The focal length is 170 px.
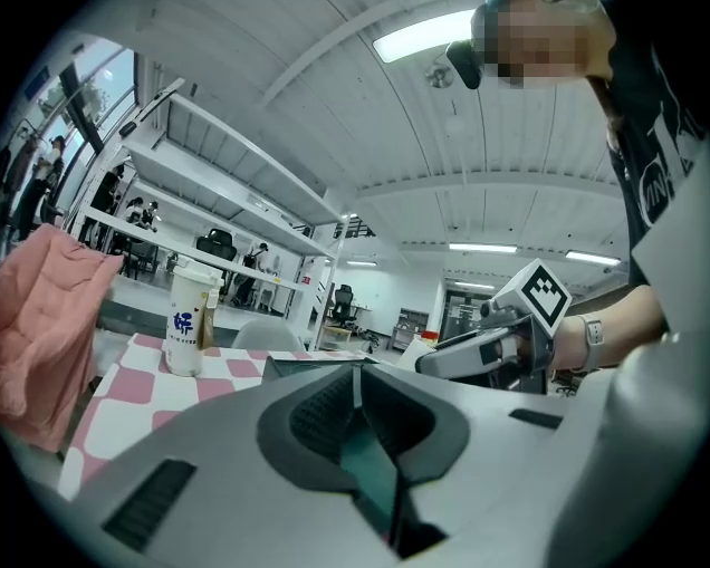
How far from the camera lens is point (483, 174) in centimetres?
156.2

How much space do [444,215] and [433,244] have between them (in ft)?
3.894

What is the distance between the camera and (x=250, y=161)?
1.080m

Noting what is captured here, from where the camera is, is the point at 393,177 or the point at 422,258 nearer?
the point at 393,177

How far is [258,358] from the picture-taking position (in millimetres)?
385

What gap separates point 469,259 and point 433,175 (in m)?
2.934

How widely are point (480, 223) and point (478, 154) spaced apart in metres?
1.512

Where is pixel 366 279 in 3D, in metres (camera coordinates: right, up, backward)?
(0.381, 0.145, -5.467)

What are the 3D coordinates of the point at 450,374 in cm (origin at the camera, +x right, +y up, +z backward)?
(9.0, -8.5, -13.5)

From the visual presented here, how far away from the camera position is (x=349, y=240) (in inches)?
207.00

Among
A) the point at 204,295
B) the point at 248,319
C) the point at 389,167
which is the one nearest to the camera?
the point at 204,295

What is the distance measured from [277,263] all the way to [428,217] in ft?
12.638

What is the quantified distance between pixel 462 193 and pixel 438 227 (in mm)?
1078

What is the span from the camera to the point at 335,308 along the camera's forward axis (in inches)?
159.18

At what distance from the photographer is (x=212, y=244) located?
66.28 inches

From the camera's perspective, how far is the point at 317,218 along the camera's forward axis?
192.0 centimetres

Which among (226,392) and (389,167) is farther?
(389,167)

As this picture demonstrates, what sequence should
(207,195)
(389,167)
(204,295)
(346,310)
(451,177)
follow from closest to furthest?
1. (204,295)
2. (207,195)
3. (451,177)
4. (389,167)
5. (346,310)

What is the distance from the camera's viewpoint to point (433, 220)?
2969 millimetres

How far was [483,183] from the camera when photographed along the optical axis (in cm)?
155.3

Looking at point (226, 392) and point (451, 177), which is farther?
point (451, 177)

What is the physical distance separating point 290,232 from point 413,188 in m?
1.809

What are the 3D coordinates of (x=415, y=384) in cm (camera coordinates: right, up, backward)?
(3.2, -5.2, -7.8)
